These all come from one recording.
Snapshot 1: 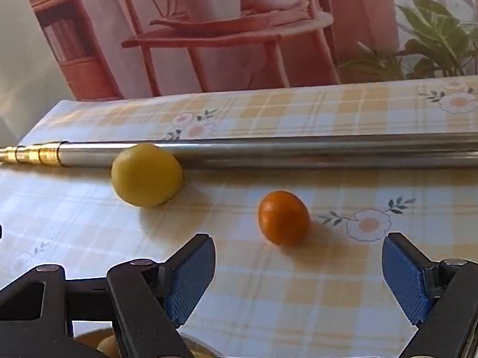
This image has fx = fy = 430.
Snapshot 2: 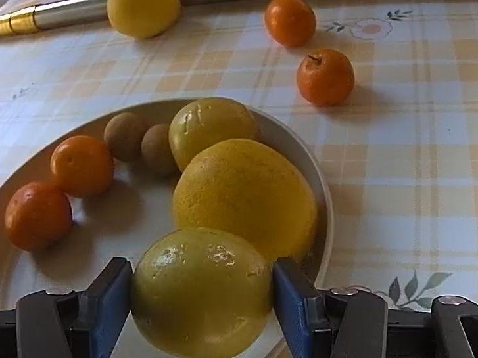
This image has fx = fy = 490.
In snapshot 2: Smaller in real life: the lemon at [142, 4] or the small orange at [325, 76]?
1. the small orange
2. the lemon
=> 1
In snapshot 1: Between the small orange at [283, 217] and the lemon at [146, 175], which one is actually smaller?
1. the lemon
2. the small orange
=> 2
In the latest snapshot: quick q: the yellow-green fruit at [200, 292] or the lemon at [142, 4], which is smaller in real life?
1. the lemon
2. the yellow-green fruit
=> 2
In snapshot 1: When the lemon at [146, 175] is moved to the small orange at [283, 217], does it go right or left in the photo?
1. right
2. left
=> 1
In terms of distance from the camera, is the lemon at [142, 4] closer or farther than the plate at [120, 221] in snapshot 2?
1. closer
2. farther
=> 2
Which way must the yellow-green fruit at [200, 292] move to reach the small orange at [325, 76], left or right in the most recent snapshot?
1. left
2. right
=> 2
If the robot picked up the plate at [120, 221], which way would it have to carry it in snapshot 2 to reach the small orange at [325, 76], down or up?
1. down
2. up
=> 2
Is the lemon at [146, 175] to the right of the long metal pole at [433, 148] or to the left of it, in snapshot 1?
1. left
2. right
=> 1
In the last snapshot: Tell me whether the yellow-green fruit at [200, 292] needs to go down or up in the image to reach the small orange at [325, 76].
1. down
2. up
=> 2
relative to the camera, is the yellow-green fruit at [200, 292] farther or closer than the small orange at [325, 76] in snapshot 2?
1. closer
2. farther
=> 1
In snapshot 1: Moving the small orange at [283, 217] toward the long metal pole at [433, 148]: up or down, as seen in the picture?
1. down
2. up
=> 2
